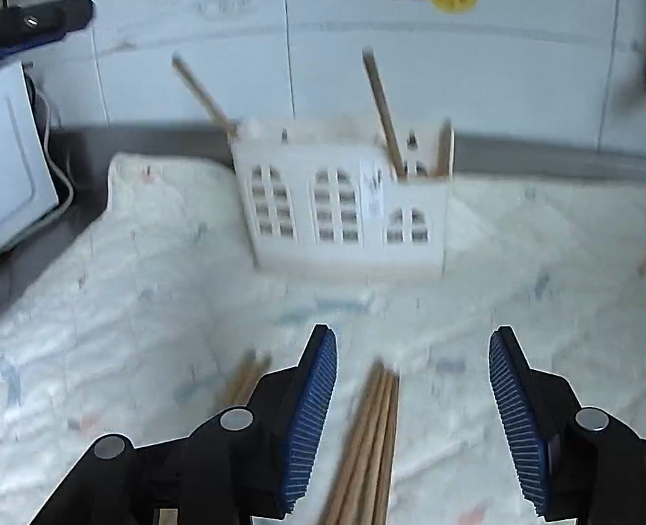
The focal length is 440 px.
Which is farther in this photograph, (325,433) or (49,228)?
(49,228)

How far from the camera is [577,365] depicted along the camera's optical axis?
300 millimetres

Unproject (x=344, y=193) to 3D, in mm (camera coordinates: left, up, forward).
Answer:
(-17, 58, 369)

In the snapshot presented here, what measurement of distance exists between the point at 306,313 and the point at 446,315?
0.12 metres

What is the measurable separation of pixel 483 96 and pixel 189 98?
36.2 cm

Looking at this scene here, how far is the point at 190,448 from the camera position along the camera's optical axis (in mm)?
74

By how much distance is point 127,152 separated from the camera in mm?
594

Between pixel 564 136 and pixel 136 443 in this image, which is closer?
pixel 136 443

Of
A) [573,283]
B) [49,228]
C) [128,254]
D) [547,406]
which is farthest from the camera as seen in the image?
[49,228]

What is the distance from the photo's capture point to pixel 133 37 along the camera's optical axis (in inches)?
19.66

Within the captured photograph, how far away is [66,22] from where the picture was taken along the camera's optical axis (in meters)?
0.17

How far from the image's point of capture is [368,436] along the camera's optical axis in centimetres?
28.2

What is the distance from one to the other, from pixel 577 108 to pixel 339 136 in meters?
0.24

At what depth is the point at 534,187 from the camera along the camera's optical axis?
38.4 cm

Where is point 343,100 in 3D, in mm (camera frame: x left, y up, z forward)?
(-18, 173, 449)

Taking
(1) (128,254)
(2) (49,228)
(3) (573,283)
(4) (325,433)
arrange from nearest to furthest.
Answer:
(4) (325,433)
(3) (573,283)
(1) (128,254)
(2) (49,228)

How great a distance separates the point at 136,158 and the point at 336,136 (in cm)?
32.0

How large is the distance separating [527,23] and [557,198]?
0.17 metres

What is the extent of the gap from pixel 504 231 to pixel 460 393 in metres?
0.20

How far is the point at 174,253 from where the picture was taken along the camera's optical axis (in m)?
0.49

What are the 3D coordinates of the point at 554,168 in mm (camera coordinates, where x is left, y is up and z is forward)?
(-225, 91, 382)

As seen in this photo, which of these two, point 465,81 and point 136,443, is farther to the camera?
point 465,81

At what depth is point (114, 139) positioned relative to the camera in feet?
1.96
